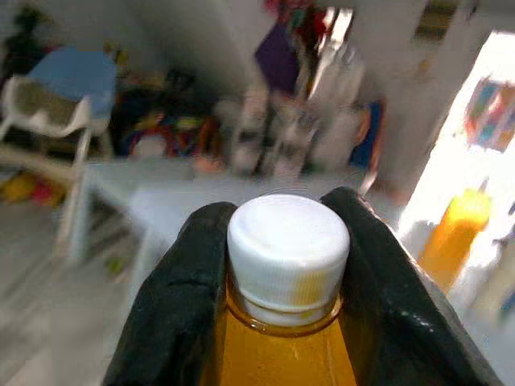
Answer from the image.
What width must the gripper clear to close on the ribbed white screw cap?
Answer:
0.024 metres
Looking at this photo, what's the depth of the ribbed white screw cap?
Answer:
I'd estimate 0.065 metres.
